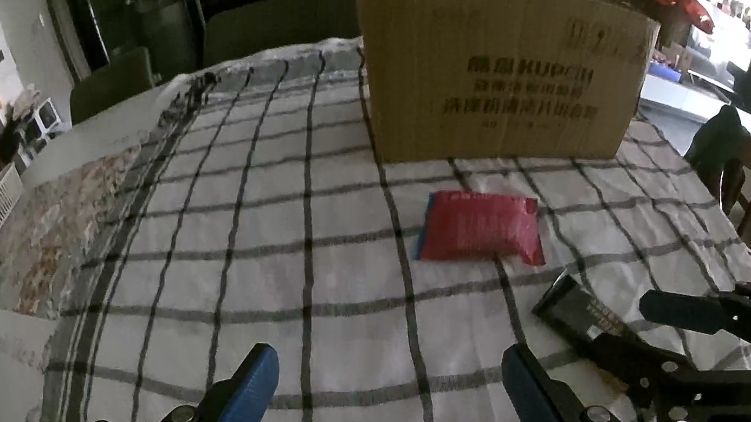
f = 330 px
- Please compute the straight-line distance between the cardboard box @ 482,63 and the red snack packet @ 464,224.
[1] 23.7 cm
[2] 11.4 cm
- 2
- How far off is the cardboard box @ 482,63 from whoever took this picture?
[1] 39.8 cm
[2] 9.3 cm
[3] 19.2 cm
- 3
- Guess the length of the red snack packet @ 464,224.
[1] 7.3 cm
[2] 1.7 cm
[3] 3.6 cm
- 1
